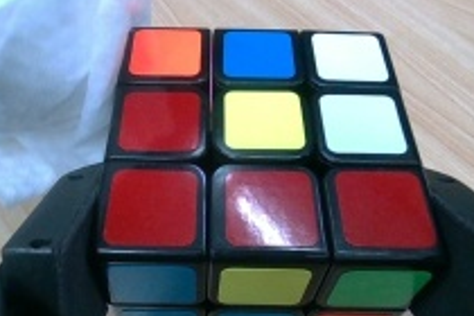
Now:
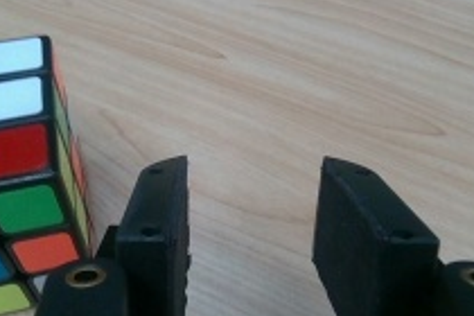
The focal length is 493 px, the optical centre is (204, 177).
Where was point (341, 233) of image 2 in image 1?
on the gripper
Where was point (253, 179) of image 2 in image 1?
out of view
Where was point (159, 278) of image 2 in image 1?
on the gripper
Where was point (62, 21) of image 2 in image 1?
hidden
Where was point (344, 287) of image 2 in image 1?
on the gripper
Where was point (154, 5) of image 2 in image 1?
out of view
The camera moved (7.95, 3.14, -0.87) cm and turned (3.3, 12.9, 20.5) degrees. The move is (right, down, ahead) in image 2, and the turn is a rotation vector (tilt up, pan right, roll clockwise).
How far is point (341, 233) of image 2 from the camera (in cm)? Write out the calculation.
Same point in image 1: it moves with the camera, so can't triangulate
Depth by eye: about 9.1 cm
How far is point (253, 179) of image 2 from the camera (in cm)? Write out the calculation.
Same point in image 1: out of view, so can't triangulate
Depth by eye: about 17.8 cm
